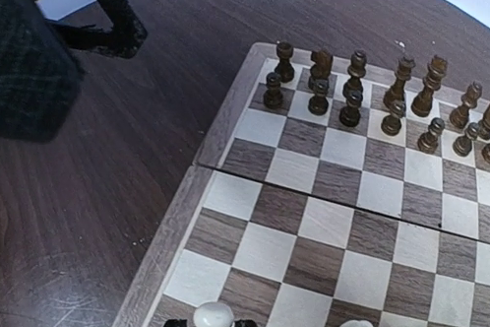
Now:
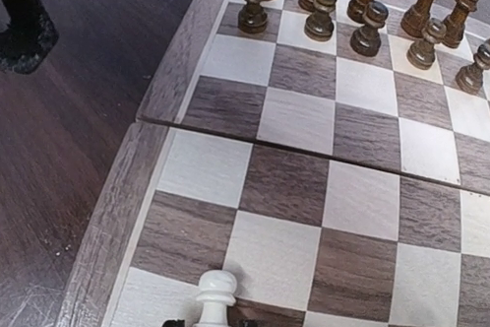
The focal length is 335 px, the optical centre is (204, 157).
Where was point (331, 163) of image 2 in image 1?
[309, 198]
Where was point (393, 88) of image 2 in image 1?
[363, 150]
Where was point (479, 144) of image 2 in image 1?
[424, 190]
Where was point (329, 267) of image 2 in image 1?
[298, 259]
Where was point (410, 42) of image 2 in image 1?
[385, 115]
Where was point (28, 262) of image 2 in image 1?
[113, 248]
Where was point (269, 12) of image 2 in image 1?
[285, 92]
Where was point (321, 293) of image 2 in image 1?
[291, 273]
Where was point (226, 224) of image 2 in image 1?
[241, 229]
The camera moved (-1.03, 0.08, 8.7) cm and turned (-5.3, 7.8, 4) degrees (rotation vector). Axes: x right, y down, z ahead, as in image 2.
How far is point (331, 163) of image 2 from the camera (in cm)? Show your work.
In image 1: (309, 198)
Lens distortion: too large to triangulate
Estimated depth ~ 12.3 cm
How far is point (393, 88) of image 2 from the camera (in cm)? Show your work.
In image 1: (363, 150)
Lens distortion: too large to triangulate
Estimated depth ~ 13.9 cm
